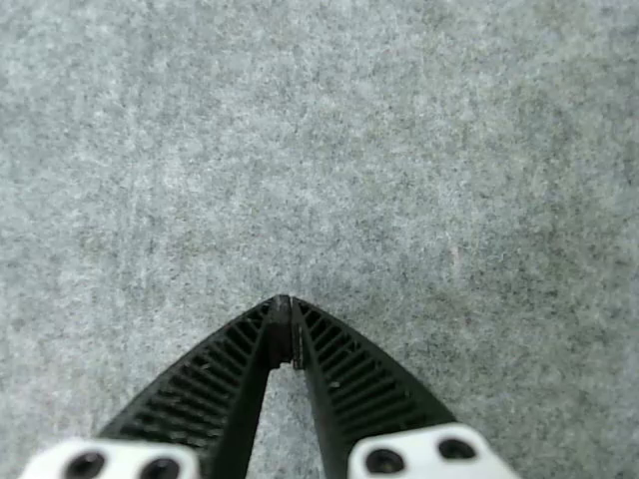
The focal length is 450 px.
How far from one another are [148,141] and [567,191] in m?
0.124

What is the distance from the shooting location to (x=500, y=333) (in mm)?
124

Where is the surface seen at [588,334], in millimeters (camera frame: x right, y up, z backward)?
(74, -26, -121)

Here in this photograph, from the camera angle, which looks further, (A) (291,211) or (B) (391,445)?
(A) (291,211)

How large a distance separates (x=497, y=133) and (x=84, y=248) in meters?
0.130

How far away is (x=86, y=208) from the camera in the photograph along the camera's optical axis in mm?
146

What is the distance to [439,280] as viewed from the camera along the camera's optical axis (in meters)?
0.128

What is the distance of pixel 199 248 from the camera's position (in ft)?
0.457

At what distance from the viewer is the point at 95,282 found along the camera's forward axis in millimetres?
144

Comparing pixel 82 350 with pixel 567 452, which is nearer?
pixel 567 452

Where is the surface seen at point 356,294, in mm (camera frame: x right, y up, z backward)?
(14, -17, -131)

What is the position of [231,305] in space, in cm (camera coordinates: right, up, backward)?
(-2.3, -2.1, -13.6)

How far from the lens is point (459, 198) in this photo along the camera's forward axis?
0.424 feet

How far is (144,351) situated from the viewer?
13.9 cm

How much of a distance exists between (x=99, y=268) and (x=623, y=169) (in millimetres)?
155

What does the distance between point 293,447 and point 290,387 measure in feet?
0.054

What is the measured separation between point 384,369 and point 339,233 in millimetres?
47

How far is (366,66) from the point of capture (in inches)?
5.36

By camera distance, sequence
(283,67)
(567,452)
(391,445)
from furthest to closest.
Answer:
(283,67) → (567,452) → (391,445)

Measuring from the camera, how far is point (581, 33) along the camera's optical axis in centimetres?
12.7

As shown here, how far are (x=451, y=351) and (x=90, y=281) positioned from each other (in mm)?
111

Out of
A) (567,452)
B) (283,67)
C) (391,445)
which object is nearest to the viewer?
(391,445)

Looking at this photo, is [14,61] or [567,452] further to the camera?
[14,61]
